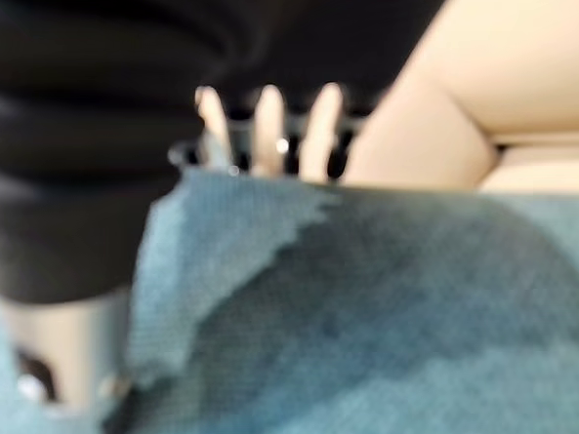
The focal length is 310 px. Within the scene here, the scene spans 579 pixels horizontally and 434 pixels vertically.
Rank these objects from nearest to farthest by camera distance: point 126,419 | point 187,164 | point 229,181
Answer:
point 126,419 → point 229,181 → point 187,164

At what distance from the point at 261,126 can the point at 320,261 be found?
0.083m

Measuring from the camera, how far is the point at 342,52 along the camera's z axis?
0.241 feet

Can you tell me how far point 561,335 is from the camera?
79 millimetres

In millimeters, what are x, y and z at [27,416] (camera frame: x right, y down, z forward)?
(-56, 43, 61)

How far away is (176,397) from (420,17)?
0.098m

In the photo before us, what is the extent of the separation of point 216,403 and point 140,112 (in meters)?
0.062

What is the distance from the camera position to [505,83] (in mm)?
173

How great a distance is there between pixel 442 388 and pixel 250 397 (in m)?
0.043

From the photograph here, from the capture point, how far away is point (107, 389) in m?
0.062

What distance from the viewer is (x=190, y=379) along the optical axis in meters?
0.070

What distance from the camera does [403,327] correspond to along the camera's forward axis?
78mm

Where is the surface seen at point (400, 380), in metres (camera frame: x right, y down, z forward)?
(0.025, 0.037, 0.071)

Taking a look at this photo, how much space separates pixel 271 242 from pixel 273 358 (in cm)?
3.1

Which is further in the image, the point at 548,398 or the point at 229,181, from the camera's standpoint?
the point at 229,181

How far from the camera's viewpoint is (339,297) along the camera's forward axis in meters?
0.082

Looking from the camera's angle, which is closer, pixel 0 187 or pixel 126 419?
pixel 0 187

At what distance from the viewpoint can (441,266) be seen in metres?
0.087

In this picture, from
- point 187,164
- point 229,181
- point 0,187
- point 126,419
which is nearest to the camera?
point 0,187

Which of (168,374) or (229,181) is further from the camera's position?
(229,181)

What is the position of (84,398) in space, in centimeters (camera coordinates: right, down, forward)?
(-4.2, 3.7, 5.9)

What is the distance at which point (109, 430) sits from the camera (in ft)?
0.208

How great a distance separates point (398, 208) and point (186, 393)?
77 mm
